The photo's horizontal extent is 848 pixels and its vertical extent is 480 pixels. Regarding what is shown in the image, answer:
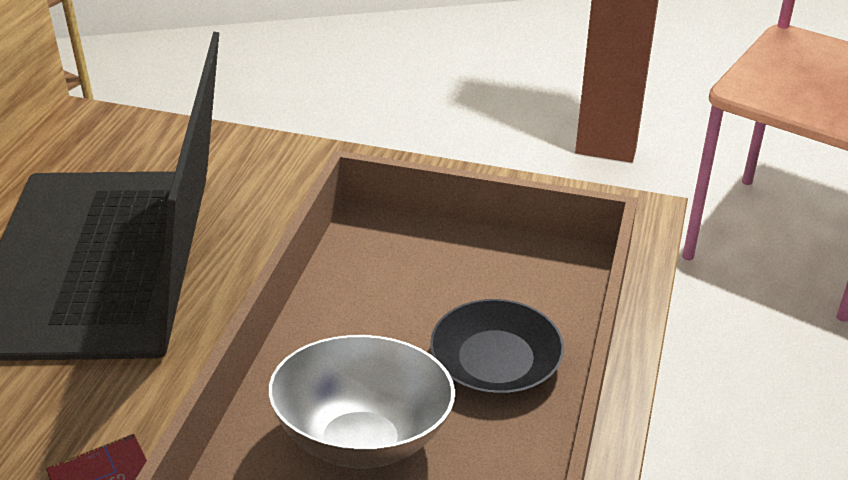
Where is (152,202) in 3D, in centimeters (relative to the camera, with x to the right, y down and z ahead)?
(-36.2, -5.0, 144.8)

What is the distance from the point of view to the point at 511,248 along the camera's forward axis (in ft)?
4.558

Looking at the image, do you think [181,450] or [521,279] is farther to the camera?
[521,279]

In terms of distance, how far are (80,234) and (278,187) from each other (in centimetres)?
27.0

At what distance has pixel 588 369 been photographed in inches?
48.09

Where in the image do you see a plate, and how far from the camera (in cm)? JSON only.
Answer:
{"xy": [497, 345], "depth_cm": 124.6}

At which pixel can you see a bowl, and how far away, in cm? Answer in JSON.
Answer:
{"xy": [361, 399], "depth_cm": 116.9}

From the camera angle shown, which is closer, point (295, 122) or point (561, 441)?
point (561, 441)

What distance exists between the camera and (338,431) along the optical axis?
3.700 feet

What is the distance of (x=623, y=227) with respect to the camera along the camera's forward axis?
1.307m

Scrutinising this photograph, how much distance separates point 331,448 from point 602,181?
1985 mm

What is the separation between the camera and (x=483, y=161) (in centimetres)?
296.4

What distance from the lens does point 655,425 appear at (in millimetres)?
2224

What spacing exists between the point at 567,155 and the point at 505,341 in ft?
5.894

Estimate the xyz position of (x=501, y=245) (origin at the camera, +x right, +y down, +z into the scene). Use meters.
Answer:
(0.100, 0.007, 1.394)

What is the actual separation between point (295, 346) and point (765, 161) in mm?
2056

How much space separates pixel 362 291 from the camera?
1324 mm

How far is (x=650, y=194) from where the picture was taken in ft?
4.874

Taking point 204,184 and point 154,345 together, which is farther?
point 204,184
